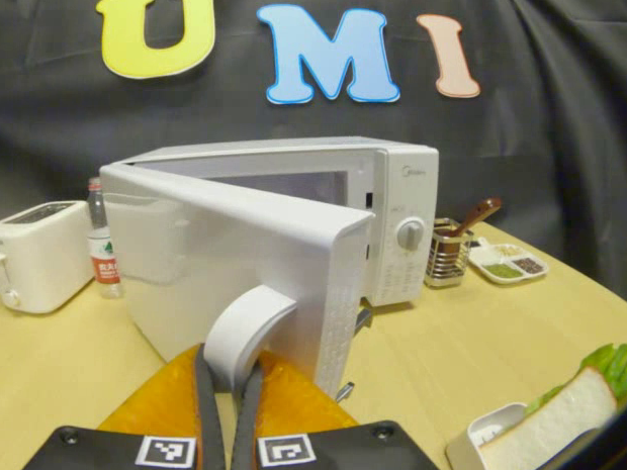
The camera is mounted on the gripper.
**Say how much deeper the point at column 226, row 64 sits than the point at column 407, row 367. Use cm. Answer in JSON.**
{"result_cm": 27.9}

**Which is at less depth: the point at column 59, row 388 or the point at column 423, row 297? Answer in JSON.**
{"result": "point at column 59, row 388"}

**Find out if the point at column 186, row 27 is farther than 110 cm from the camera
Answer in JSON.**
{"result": false}

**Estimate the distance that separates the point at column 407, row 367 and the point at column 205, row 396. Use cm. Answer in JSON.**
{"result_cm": 34.7}

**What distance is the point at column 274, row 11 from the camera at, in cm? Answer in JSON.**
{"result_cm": 63.9}

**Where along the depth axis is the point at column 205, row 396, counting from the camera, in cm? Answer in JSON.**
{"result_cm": 9.5}

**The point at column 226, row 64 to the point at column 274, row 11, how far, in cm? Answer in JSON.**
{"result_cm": 22.0}

